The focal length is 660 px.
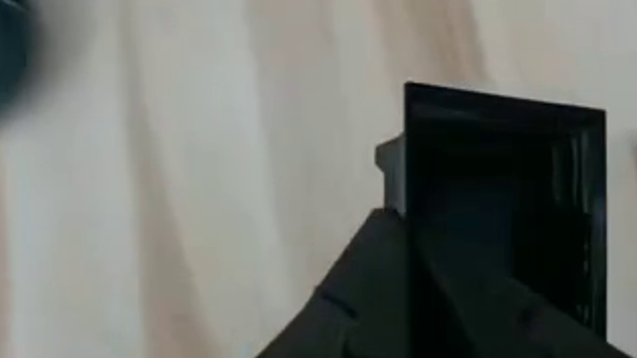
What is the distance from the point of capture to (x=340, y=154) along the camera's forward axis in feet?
0.71

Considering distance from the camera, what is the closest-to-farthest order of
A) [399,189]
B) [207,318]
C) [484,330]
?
1. [484,330]
2. [399,189]
3. [207,318]

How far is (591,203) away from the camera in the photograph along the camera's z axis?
12.4cm

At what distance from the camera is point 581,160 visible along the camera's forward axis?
4.91 inches

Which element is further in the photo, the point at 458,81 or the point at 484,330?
the point at 458,81

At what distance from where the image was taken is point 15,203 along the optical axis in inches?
8.83

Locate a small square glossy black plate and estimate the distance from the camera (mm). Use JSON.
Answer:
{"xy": [502, 201], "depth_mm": 125}

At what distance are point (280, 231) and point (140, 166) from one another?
5.2 centimetres

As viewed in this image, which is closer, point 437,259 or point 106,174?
point 437,259

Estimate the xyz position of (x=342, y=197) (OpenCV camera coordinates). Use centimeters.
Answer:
(0.8, 0.6, 21.5)

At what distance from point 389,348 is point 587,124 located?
0.08 meters

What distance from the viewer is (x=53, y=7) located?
236 mm

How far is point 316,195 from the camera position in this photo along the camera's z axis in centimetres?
21.6

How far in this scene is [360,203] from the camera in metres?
0.21

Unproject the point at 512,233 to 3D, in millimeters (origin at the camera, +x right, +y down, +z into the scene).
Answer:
(38, 10, 126)

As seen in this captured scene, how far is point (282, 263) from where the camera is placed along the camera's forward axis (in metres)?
0.21

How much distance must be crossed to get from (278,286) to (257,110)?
59mm

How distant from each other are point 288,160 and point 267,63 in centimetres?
3.5
